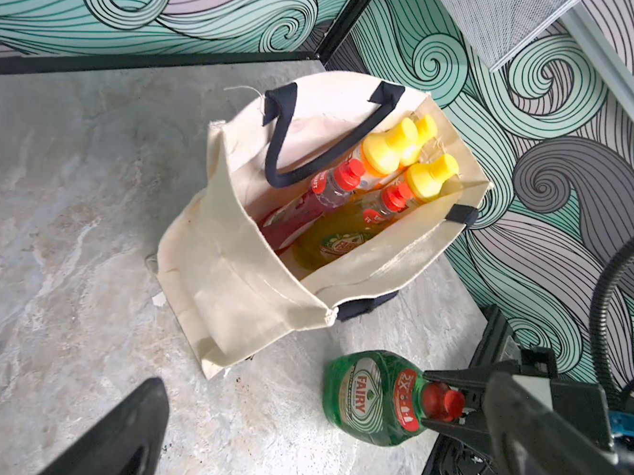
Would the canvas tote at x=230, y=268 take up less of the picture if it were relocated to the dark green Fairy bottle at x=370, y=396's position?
yes

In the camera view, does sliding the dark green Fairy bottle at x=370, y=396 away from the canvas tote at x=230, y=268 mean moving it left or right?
right

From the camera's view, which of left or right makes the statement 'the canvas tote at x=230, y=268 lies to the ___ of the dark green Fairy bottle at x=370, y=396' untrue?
right

